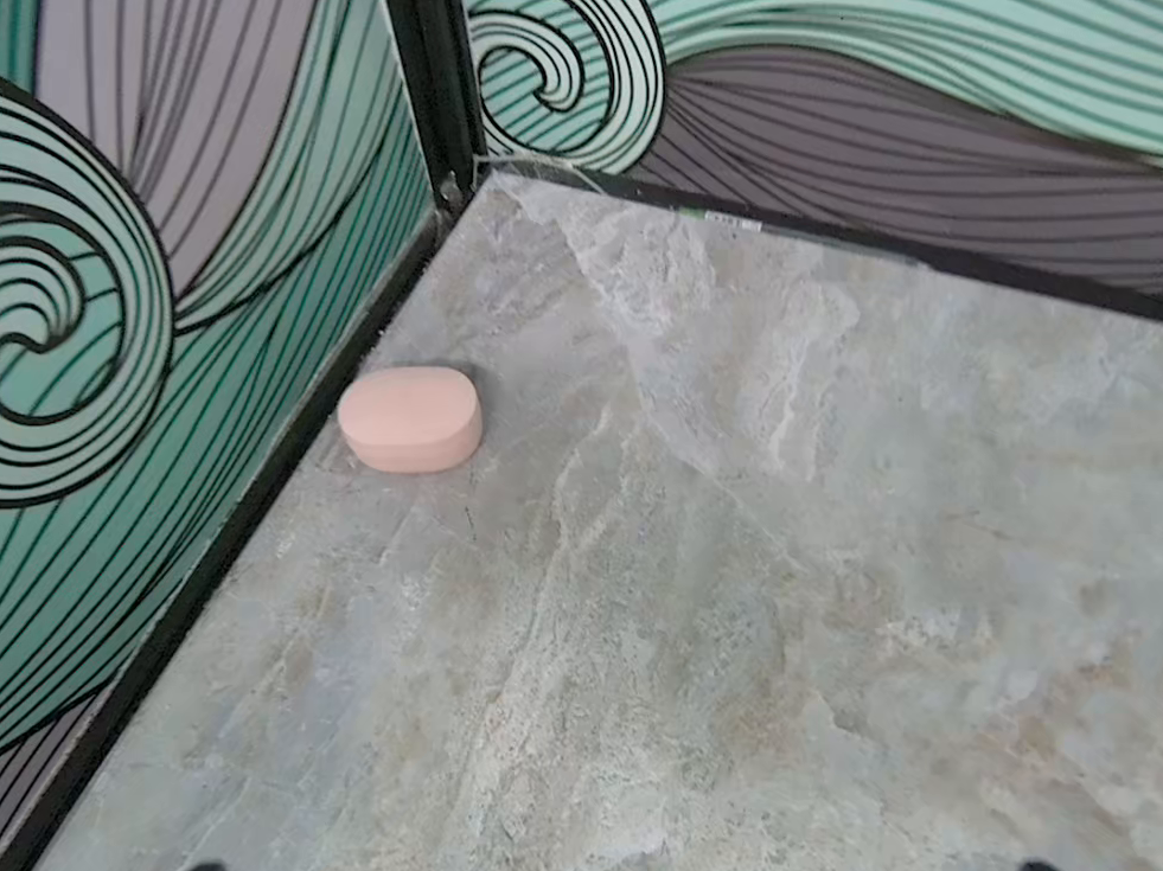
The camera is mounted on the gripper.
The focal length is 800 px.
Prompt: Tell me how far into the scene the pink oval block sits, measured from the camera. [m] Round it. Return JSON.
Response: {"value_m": 0.34}

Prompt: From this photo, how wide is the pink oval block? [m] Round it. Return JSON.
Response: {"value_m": 0.06}

